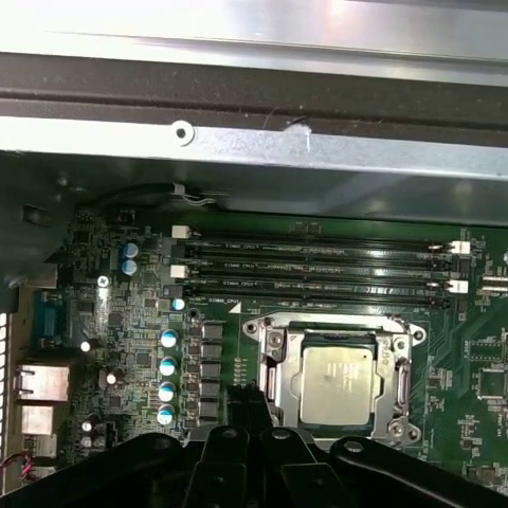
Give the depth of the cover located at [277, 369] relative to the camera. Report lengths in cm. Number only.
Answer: 22.7
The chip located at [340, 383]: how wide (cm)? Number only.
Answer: 4.0
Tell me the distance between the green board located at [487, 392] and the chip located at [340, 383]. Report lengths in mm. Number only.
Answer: 89
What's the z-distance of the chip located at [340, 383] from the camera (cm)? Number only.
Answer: 22.6
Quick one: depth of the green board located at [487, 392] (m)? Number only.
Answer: 0.237
